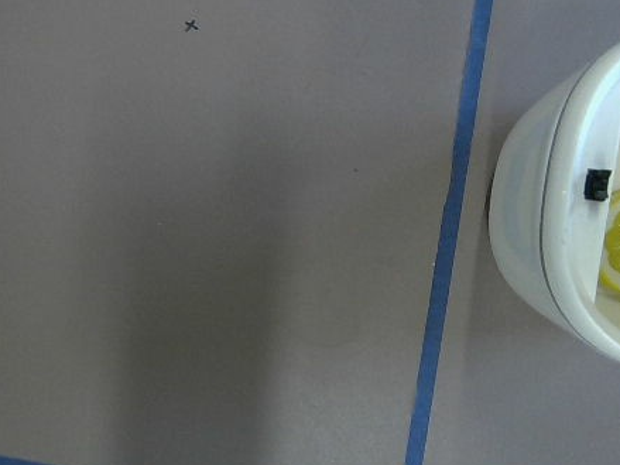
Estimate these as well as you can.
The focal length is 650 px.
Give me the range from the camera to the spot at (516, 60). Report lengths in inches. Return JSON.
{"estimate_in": 14.7}
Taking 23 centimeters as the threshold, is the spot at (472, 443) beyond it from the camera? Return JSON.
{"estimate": true}
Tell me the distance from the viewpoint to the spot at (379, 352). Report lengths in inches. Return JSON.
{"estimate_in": 15.2}
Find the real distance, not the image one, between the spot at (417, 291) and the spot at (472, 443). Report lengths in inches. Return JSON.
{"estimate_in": 3.7}
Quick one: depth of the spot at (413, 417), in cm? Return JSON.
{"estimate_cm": 38.6}
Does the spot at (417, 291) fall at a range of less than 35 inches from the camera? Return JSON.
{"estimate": true}
